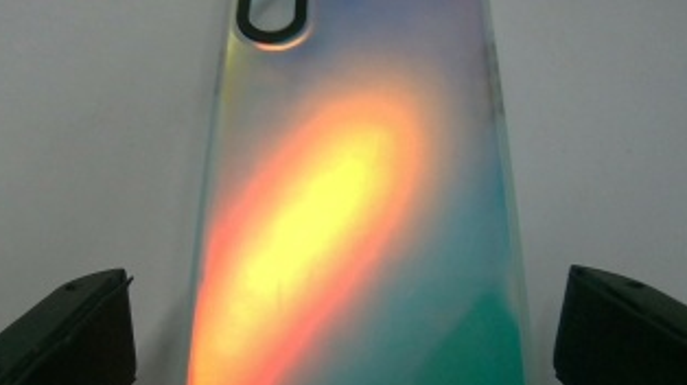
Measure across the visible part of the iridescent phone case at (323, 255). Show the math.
Physical size ≈ 7.9 cm
Edge pixels: (198, 255), (519, 255)
Apparent size = 519 − 198 = 321 px
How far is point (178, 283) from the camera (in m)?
0.116
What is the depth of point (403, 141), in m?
0.125
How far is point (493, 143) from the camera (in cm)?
12.6
